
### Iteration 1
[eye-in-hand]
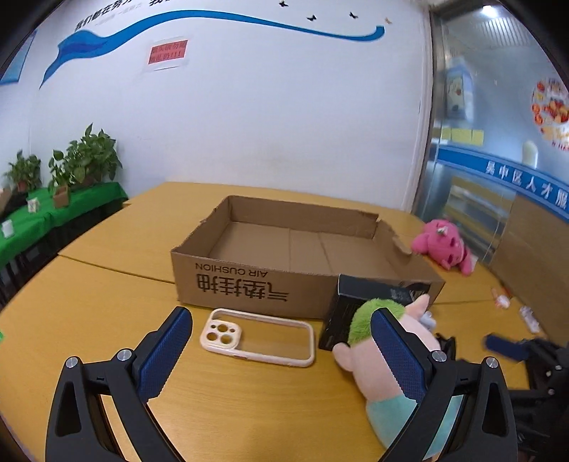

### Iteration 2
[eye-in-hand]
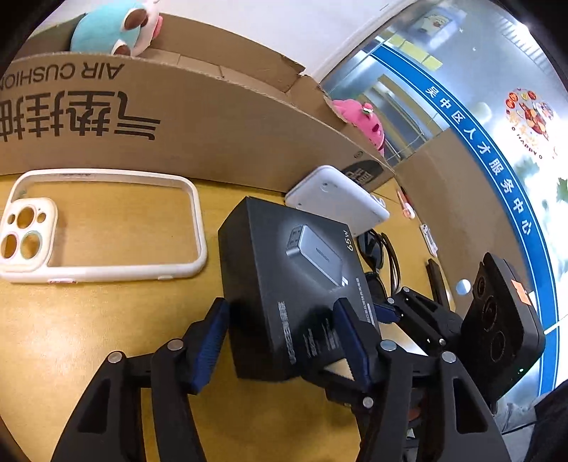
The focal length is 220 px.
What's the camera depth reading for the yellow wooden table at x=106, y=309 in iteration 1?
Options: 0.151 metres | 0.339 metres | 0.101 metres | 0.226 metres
0.226 metres
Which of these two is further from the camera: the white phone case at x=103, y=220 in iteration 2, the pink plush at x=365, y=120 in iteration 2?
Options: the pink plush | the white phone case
the pink plush
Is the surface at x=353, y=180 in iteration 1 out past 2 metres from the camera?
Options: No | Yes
No
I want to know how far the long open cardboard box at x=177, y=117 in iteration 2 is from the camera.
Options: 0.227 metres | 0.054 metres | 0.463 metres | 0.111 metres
0.111 metres
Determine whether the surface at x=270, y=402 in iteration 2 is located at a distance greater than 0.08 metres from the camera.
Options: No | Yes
Yes
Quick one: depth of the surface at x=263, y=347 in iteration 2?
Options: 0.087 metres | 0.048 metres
0.087 metres
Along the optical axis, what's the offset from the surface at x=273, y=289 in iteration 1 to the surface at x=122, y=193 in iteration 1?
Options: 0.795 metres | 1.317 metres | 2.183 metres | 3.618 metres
0.795 metres
